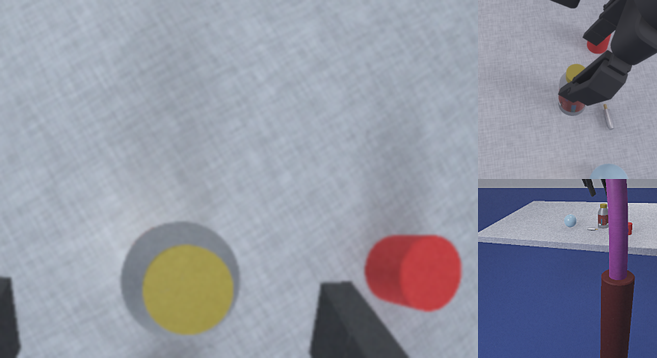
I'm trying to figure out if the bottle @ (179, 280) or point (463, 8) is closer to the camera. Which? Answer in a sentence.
The bottle @ (179, 280) is nearer the lens.
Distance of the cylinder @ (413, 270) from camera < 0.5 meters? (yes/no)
Yes.
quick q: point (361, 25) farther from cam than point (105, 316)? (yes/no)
Yes.
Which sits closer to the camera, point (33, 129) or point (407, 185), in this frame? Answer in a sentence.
The nearer one is point (33, 129).
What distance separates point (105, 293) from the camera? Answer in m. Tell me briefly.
Depth: 0.250 meters.
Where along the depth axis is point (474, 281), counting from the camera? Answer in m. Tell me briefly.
Roughly 0.294 meters.
